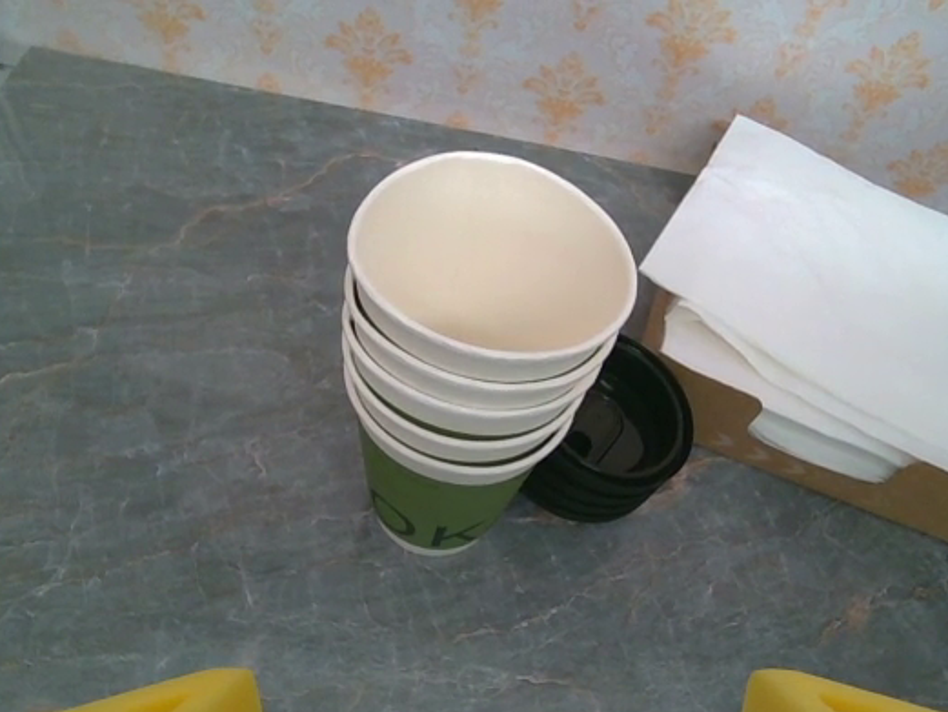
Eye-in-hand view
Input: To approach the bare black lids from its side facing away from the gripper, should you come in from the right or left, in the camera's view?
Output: right
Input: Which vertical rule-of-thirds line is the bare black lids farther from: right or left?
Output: left
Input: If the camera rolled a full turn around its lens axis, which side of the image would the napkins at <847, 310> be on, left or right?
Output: right
